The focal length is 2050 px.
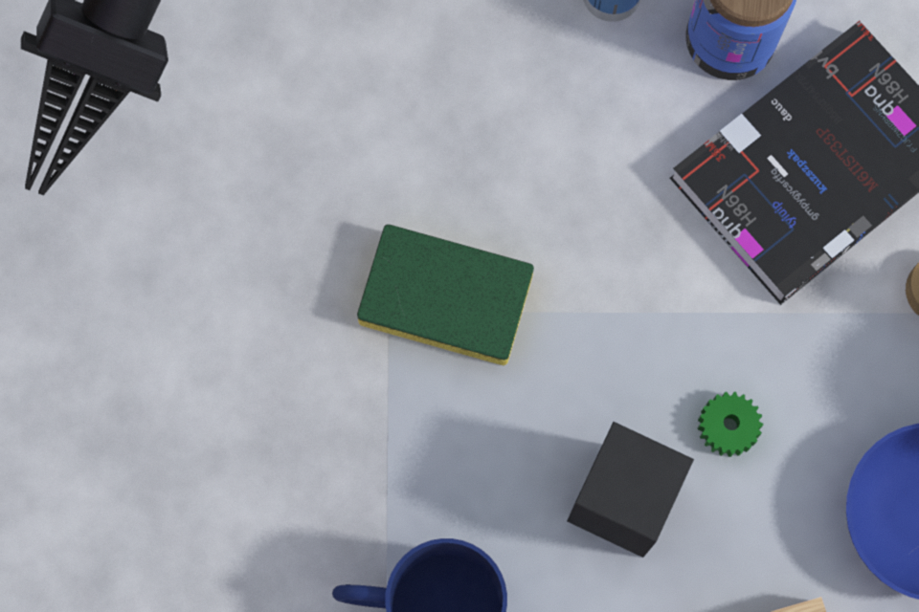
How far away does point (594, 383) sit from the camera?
144.1 cm

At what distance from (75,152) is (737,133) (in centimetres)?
47.2

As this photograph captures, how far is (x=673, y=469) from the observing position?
1335 millimetres

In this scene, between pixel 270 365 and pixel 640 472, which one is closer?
pixel 640 472

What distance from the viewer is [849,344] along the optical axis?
57.04 inches

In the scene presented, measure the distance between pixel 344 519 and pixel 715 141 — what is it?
0.376 metres

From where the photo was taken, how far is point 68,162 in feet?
4.270

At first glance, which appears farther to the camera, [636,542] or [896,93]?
[896,93]

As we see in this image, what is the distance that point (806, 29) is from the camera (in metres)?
1.505

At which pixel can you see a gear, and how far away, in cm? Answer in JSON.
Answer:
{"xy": [739, 415], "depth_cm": 142.0}

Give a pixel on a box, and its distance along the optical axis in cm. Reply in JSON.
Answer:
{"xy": [630, 490], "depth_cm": 133.1}

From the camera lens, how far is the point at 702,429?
4.684 feet

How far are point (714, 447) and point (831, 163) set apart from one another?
0.222 meters

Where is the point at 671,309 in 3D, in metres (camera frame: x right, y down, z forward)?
(0.151, 0.002, 1.454)

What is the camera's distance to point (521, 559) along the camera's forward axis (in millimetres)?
1411

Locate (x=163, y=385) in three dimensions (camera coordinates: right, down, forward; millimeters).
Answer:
(-208, 56, 1438)

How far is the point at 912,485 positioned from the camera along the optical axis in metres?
1.422

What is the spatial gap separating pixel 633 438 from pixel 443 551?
0.154 meters

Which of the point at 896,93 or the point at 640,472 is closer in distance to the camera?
the point at 640,472
